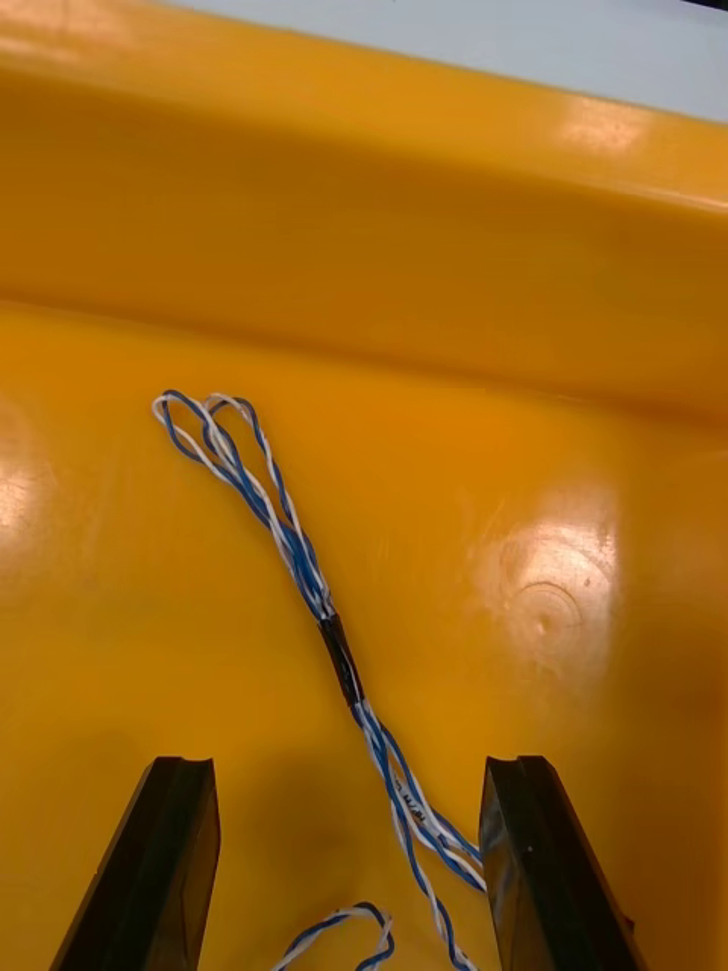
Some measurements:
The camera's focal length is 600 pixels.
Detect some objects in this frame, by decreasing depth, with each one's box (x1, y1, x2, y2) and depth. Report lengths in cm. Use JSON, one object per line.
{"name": "blue white twisted wire", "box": [153, 390, 487, 971], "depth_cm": 12.6}
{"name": "yellow plastic bin", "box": [0, 0, 728, 971], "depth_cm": 12.2}

